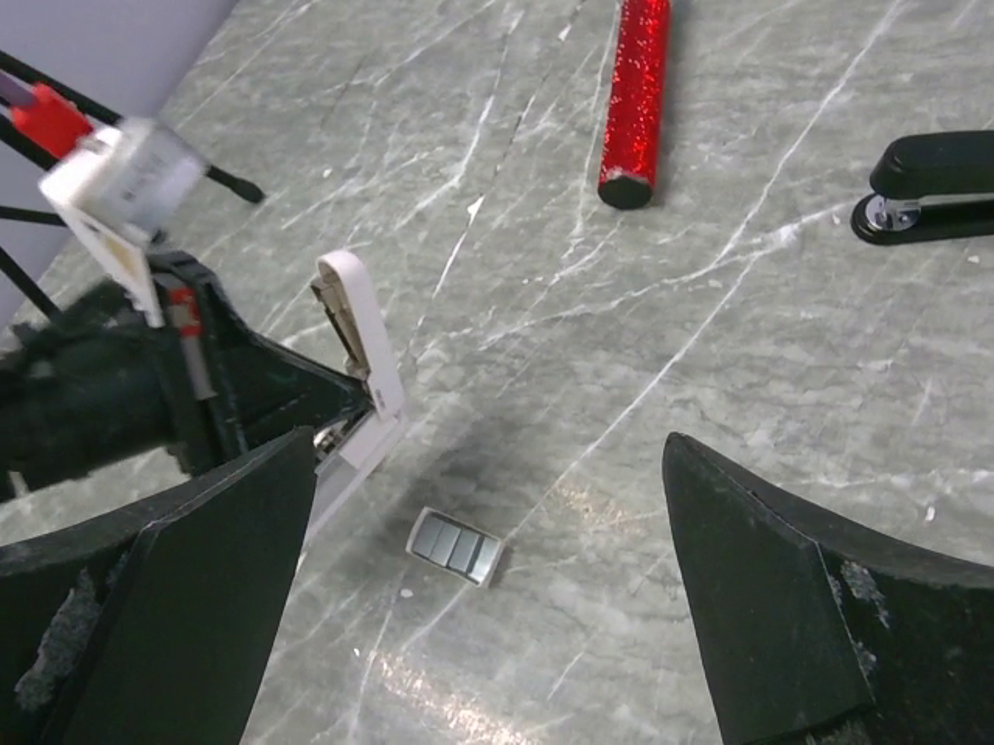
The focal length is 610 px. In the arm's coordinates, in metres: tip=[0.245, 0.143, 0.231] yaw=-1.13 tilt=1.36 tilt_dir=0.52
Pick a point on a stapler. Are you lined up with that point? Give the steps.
Stapler: pixel (934, 179)
Where the gripper would land if it went straight down: (647, 575)
Offset right in the image ≈ 0.179 m
Offset up in the image ≈ 0.187 m
Image right, in the arm's axes = (cos(yaw), sin(yaw)) = (cos(-1.13), sin(-1.13)) = (0.427, -0.904)
Image up, in the arm's axes = (-sin(yaw), cos(yaw)) = (0.904, 0.427)
Move = offset right · image right + offset up · image up = 0.179 · (0.427, -0.904) + 0.187 · (0.904, 0.427) = (0.245, -0.082) m
Target = tip + move = (0.245, 0.143) + (0.245, -0.082) = (0.490, 0.061) m
Length of the move = √(0.245² + (-0.082)²) = 0.258 m
Lined up (within 0.02 m)? 0.258 ≥ 0.02, so no
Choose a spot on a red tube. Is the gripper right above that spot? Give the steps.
Red tube: pixel (626, 182)
Where the gripper would land if it went straight down: (647, 575)
Offset right in the image ≈ 0.017 m (as if seen from straight overhead; perspective puts the point's pixel left of the landing spot)
Offset up in the image ≈ 0.251 m
Image right, in the arm's axes = (cos(yaw), sin(yaw)) = (cos(-1.13), sin(-1.13)) = (0.427, -0.904)
Image up, in the arm's axes = (-sin(yaw), cos(yaw)) = (0.904, 0.427)
Move = offset right · image right + offset up · image up = 0.017 · (0.427, -0.904) + 0.251 · (0.904, 0.427) = (0.234, 0.092) m
Target = tip + move = (0.245, 0.143) + (0.234, 0.092) = (0.479, 0.235) m
Length of the move = √(0.234² + 0.092²) = 0.251 m
Lined up (within 0.02 m)? 0.251 ≥ 0.02, so no
